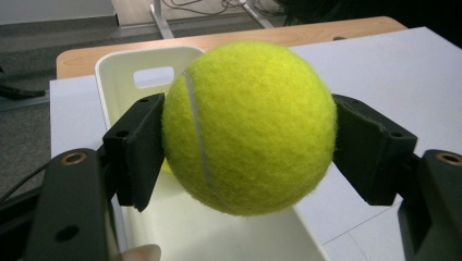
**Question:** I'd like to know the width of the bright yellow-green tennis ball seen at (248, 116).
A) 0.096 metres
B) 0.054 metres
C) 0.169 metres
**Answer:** B) 0.054 metres

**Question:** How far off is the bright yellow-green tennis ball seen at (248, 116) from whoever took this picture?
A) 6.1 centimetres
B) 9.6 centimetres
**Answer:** A) 6.1 centimetres

